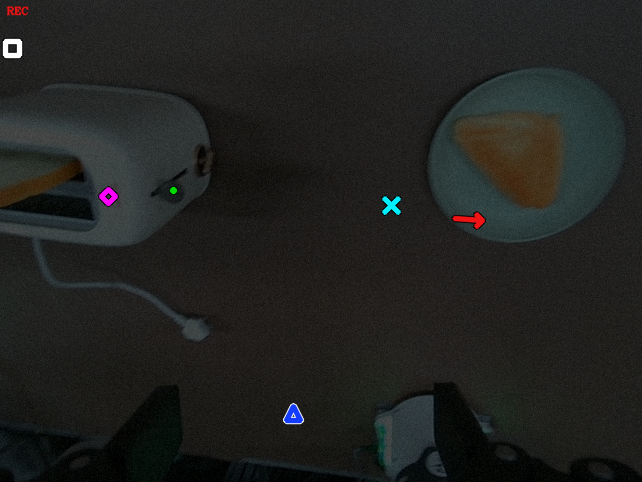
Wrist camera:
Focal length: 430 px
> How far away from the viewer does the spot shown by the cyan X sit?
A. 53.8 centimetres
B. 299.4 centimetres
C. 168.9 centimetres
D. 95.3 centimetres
A. 53.8 centimetres
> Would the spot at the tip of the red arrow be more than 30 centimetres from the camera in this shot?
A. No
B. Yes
B. Yes
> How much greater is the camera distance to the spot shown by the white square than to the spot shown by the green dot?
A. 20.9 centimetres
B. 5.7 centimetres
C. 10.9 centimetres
C. 10.9 centimetres
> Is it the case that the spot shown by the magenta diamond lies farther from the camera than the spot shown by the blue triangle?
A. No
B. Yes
A. No
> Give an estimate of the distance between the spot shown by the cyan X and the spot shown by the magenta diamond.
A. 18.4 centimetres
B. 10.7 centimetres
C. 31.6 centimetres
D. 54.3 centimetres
C. 31.6 centimetres
